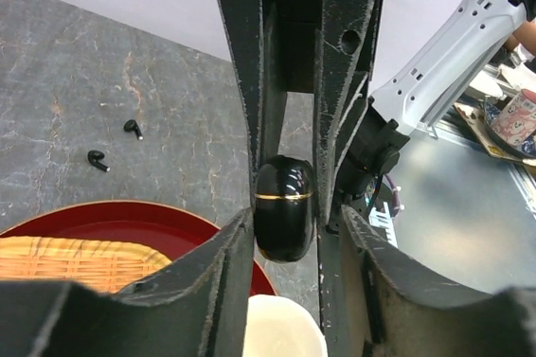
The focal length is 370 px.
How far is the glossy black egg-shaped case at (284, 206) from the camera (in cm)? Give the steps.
Actual size ≈ 4.2 cm
Endpoints: (282, 261), (286, 156)
Apparent size = √((286 − 282)² + (261 − 156)²) = 105 px
Distance = focal length × actual size ÷ apparent size = 370 × 4.2 ÷ 105 = 14.8 cm
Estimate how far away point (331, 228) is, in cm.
51.5
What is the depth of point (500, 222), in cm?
70.7
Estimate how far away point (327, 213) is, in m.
0.173
